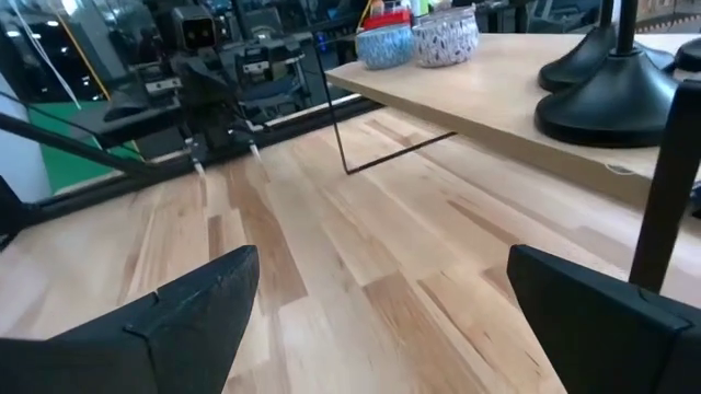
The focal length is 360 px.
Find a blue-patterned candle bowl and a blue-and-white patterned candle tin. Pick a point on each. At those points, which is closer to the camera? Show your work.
Blue-patterned candle bowl: pixel (386, 43), depth ≈ 37.1 cm
Blue-and-white patterned candle tin: pixel (446, 32), depth ≈ 31.3 cm
Depths: 31.3 < 37.1
Closer: blue-and-white patterned candle tin
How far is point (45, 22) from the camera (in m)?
3.412
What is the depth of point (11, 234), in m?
0.598
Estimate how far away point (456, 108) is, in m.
0.226
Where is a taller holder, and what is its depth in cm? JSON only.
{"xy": [609, 113], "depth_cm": 14.5}
